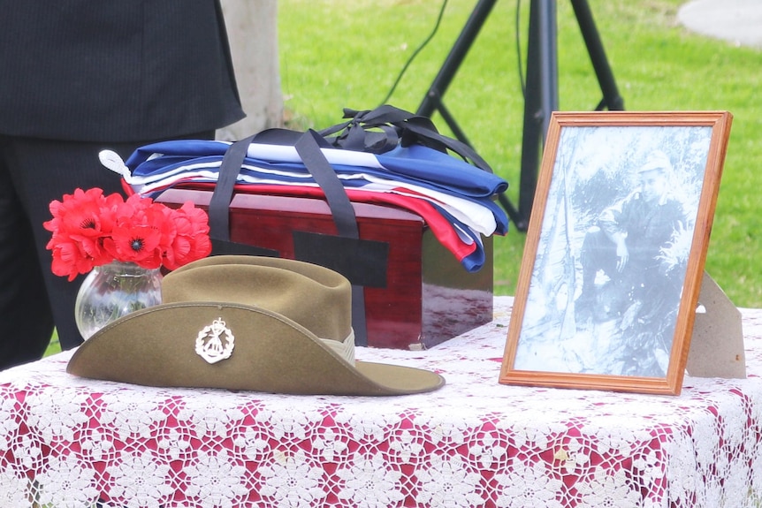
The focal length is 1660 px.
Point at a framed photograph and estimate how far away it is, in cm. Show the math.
Position in the image: (616, 252)
Edge pixels: (574, 387), (659, 114)
Apparent span = √((659 - 574)² + (387 - 114)²) = 286 px
Actual span ≈ 26.5 cm
Depth = focal length · actual span / apparent span = 1660 · 26.5 / 286 = 153.8 cm
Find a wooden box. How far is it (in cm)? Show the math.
Position in the image: (412, 263)
Edge pixels: (165, 192), (491, 316)
Apparent span = √((491 - 165)² + (316 - 192)²) = 349 px
Actual span ≈ 36.7 cm
Depth = focal length · actual span / apparent span = 1660 · 36.7 / 349 = 174.6 cm
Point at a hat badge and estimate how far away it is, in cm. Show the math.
Position in the image: (215, 342)
Edge pixels: (207, 361), (224, 322)
Apparent span = √((224 - 207)² + (361 - 322)²) = 43 px
Actual span ≈ 4.0 cm
Depth = focal length · actual span / apparent span = 1660 · 4.0 / 43 = 154.4 cm
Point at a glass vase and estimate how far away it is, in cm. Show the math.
Position in the image: (115, 294)
Edge pixels: (74, 315), (160, 270)
Apparent span = √((160 - 74)² + (315 - 270)²) = 97 px
Actual span ≈ 9.7 cm
Depth = focal length · actual span / apparent span = 1660 · 9.7 / 97 = 166.0 cm
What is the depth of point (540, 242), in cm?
158.0
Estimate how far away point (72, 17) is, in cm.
189.3
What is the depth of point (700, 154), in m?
1.537
